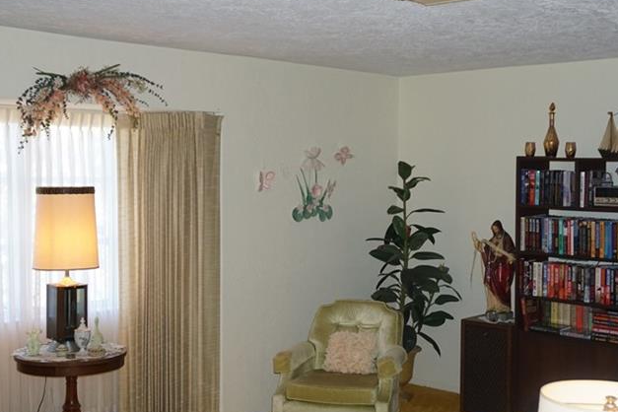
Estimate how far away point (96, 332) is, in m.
4.860
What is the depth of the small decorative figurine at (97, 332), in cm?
490.5
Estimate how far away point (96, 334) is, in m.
4.860
